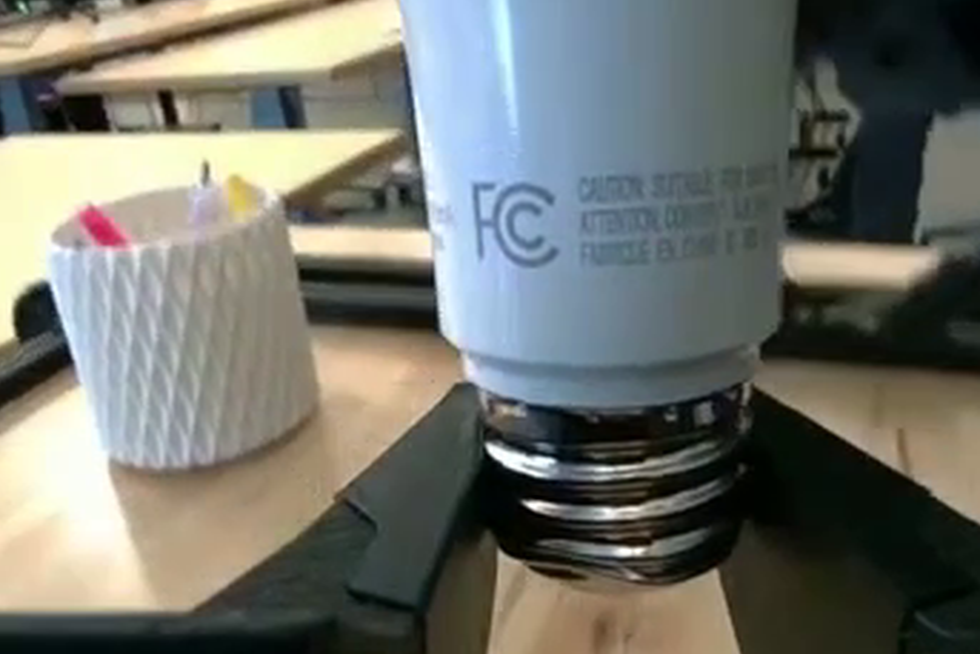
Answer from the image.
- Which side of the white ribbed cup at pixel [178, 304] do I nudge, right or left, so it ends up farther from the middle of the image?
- Right
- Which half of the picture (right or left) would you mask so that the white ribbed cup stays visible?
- Right
